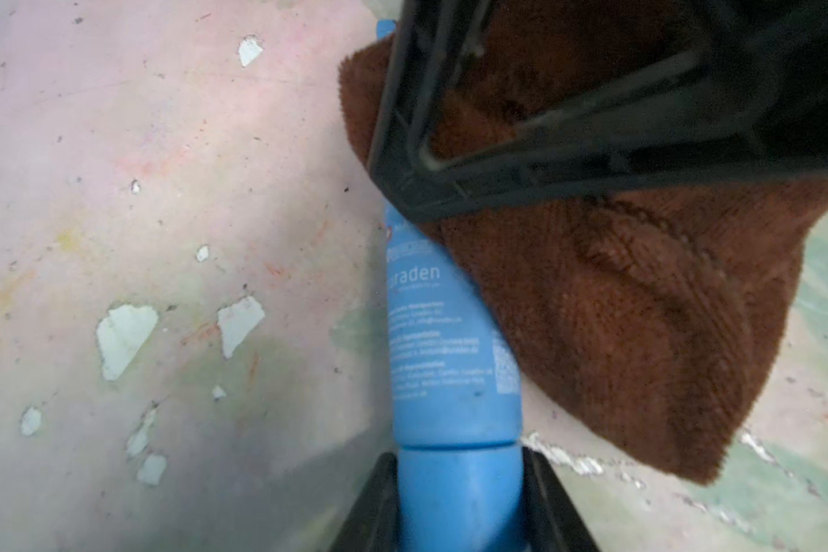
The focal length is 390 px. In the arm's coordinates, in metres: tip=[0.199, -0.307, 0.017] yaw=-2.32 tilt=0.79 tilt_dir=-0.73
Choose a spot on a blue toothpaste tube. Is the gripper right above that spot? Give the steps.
Blue toothpaste tube: pixel (446, 345)
Going straight down, the gripper lands at: (461, 455)
Gap right in the image ~ -0.003 m
Gap up in the image ~ 0.023 m
Image right, in the arm's axes = (cos(yaw), sin(yaw)) = (cos(-2.32), sin(-2.32)) = (-0.681, -0.732)
Image up, in the arm's axes = (-sin(yaw), cos(yaw)) = (0.732, -0.681)
Move = gap right * image right + gap up * image up = -0.003 * (-0.681, -0.732) + 0.023 * (0.732, -0.681) = (0.019, -0.013) m
New position = tip + move = (0.199, -0.307) + (0.019, -0.013) = (0.218, -0.320) m
Length of the move = sqrt(0.019**2 + (-0.013)**2) = 0.023 m
Lined up (within 0.02 m)? 0.023 >= 0.02, so no
